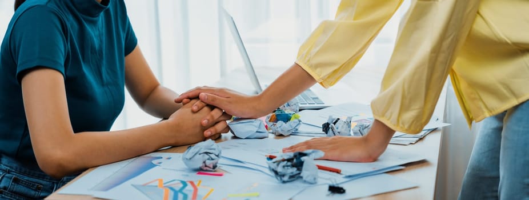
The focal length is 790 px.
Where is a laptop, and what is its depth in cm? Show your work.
Position in the image: (302, 98)
Edge pixels: (221, 11), (318, 108)
Size in the image = sqrt((318 - 221)^2 + (108 - 11)^2) = 137 px
True size ≈ 35.4 cm
Depth = focal length * true size / size in the image = 790 * 35.4 / 137 = 204.1 cm
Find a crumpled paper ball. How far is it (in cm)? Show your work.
Position in the image: (296, 166)
Edge pixels: (269, 169), (323, 155)
Size in the image = sqrt((323 - 269)^2 + (169 - 155)^2) = 56 px
True size ≈ 9.2 cm
Depth = focal length * true size / size in the image = 790 * 9.2 / 56 = 129.8 cm
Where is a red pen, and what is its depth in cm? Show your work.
Position in the image: (317, 166)
Edge pixels: (266, 155), (341, 171)
Size in the image = sqrt((341 - 266)^2 + (171 - 155)^2) = 77 px
True size ≈ 13.2 cm
Depth = focal length * true size / size in the image = 790 * 13.2 / 77 = 135.4 cm
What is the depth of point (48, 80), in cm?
146.7
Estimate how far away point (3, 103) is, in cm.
162.2
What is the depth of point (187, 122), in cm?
161.9
